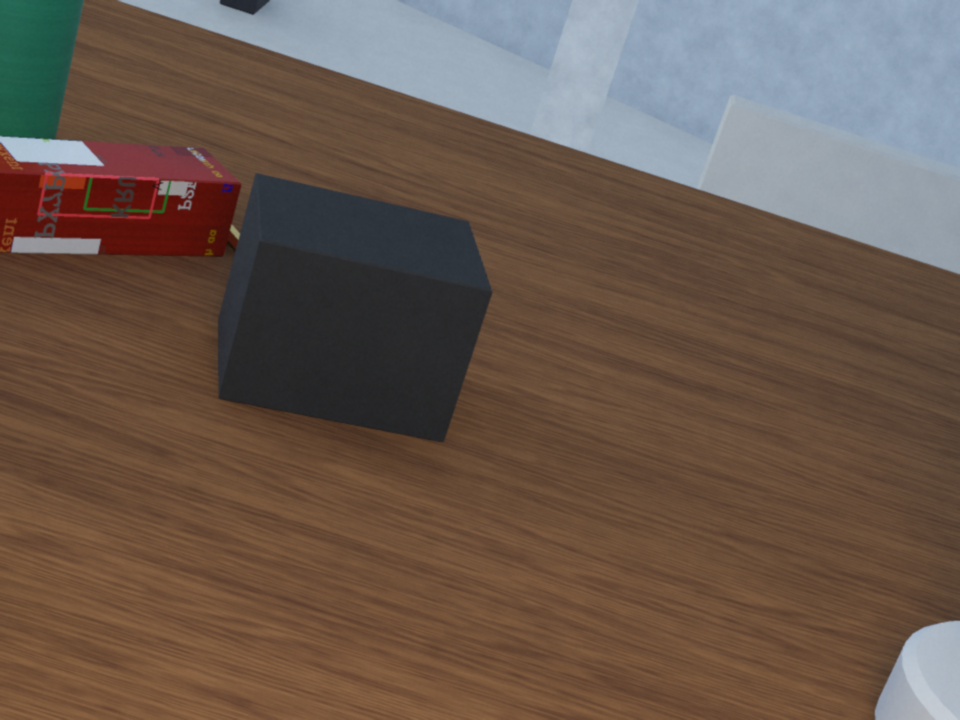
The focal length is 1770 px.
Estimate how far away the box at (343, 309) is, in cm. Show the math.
Actual size ≈ 11.7 cm
Opposite edges: (227, 283), (476, 340)
Size in pixels = √((476 − 227)² + (340 − 283)²) = 255 px
Distance = focal length × actual size / size in pixels = 1770 × 11.7 / 255 = 81.2 cm
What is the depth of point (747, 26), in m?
4.188
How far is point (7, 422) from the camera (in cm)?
68.4
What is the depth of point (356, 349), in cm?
74.9
